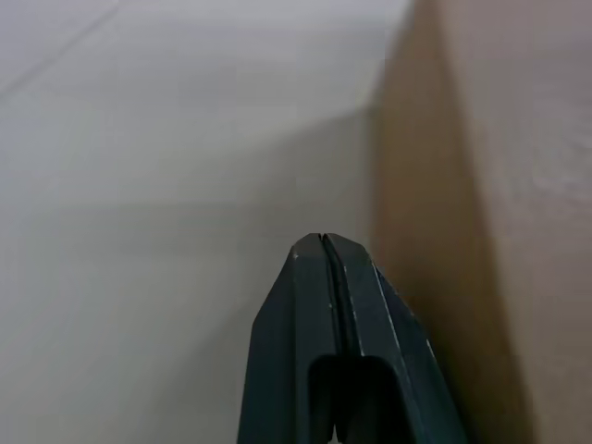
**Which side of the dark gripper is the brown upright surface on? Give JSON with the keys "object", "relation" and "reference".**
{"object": "brown upright surface", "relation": "to the right of", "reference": "dark gripper"}

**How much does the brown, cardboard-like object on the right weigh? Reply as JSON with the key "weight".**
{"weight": "can't tell from the photo"}

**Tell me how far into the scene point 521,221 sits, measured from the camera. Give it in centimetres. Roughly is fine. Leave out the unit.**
6

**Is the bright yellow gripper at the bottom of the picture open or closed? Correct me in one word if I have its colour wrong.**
Black

